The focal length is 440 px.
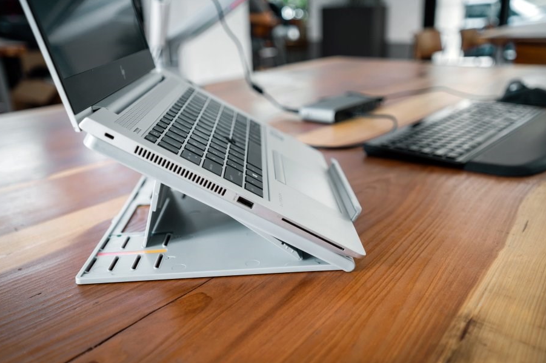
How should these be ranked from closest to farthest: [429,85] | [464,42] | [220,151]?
1. [220,151]
2. [429,85]
3. [464,42]

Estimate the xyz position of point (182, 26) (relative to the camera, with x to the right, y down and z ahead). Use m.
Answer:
(-0.26, -0.44, 1.25)

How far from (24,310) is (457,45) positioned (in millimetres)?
6304

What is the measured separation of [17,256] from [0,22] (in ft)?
18.0

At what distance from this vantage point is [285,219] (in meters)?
0.36

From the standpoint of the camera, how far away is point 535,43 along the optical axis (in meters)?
2.65

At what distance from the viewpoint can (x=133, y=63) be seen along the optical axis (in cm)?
56

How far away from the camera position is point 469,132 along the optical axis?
728mm

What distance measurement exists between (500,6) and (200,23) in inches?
217

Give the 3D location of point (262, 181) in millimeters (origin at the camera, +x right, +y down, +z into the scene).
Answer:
(-10, 0, 394)

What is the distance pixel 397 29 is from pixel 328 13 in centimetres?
98

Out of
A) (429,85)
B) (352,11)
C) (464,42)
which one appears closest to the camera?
(429,85)

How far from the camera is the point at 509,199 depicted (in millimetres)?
510

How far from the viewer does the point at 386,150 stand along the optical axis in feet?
2.18

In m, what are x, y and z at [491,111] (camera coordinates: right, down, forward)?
(0.43, -0.14, 0.86)

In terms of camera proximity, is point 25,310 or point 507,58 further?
point 507,58

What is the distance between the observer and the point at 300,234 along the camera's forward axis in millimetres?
360

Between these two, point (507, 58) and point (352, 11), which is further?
point (352, 11)

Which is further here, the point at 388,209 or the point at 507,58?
the point at 507,58

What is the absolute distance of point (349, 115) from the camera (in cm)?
94

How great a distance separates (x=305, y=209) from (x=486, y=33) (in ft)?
11.5

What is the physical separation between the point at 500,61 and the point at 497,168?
11.4 feet

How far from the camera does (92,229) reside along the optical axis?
0.47m
